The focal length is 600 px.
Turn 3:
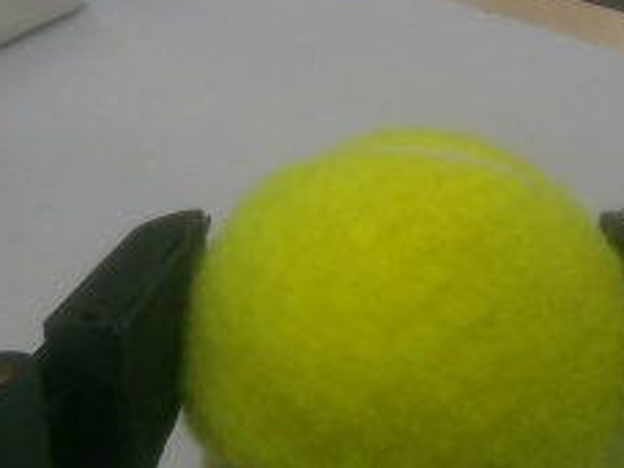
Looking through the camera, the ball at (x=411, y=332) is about 2.8 inches away.
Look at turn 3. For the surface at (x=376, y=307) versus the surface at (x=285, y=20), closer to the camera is the surface at (x=376, y=307).
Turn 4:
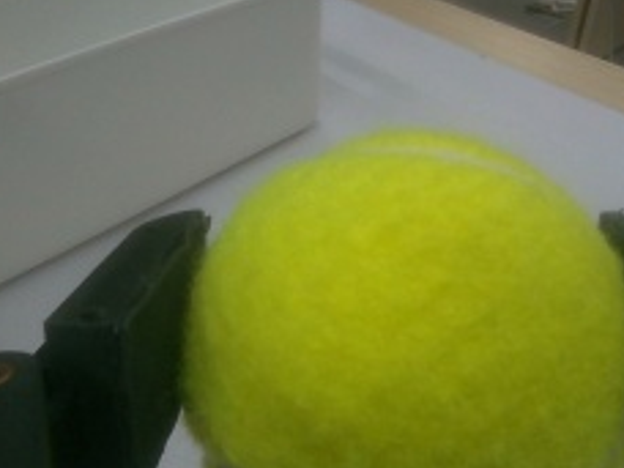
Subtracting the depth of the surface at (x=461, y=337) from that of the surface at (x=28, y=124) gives 6.8 inches.
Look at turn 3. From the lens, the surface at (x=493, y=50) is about 13.4 inches away.
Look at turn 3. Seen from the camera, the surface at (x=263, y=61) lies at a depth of 13.4 inches.
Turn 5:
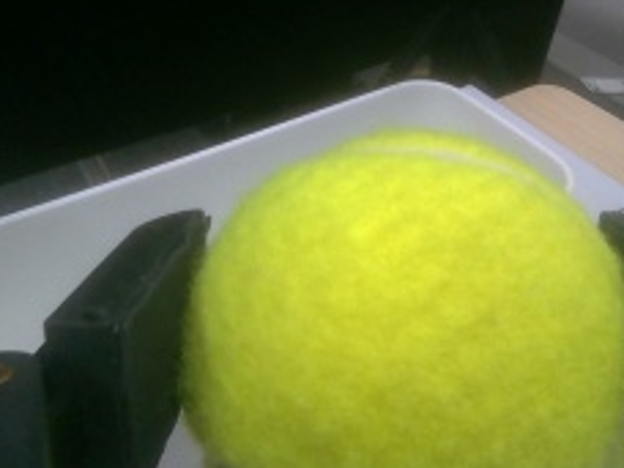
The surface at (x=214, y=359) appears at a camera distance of 3.1 inches.
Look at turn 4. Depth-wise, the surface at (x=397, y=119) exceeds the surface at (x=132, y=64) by 4.3 inches.
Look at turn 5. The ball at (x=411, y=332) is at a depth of 2.2 inches.
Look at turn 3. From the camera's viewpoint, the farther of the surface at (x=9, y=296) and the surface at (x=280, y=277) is the surface at (x=9, y=296).
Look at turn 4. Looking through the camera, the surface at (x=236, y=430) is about 3.0 inches away.
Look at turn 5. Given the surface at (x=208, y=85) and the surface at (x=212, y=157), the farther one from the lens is the surface at (x=208, y=85).
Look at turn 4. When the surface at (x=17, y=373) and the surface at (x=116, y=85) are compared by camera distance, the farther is the surface at (x=116, y=85).
